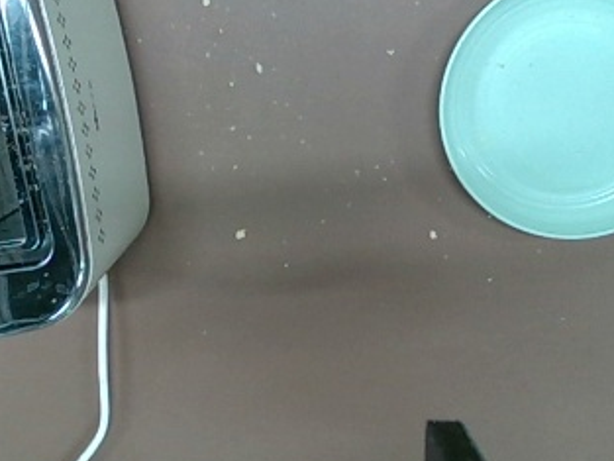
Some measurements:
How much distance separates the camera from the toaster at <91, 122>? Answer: ~17.8 in
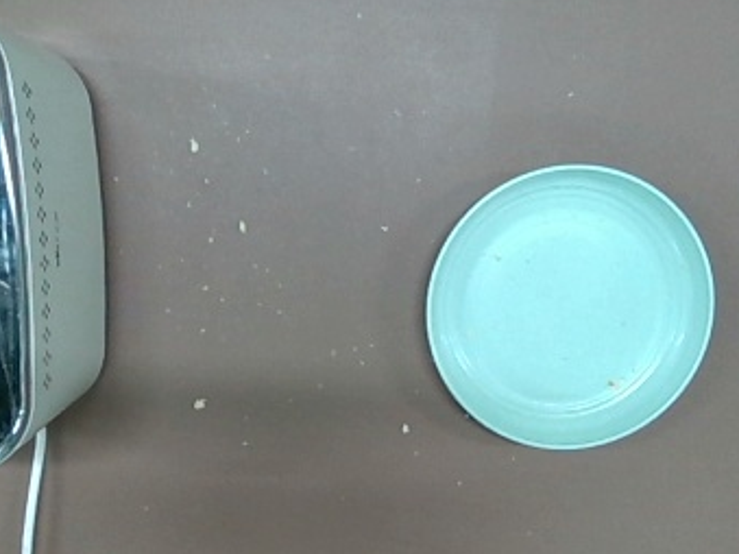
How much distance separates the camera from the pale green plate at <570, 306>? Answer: ~24.1 in
